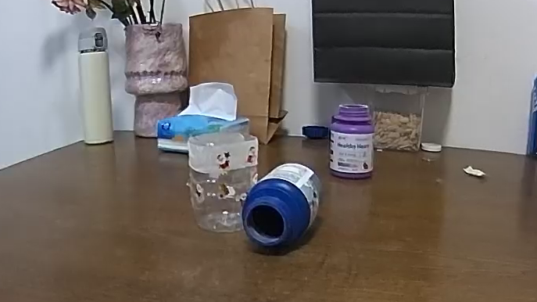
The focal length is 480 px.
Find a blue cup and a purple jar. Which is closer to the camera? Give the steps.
Blue cup: pixel (279, 208), depth ≈ 40.6 cm
Purple jar: pixel (351, 140), depth ≈ 63.8 cm
Depths: 40.6 < 63.8
Answer: blue cup
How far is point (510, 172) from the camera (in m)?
0.693
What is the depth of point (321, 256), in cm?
42.1
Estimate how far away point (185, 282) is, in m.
0.382
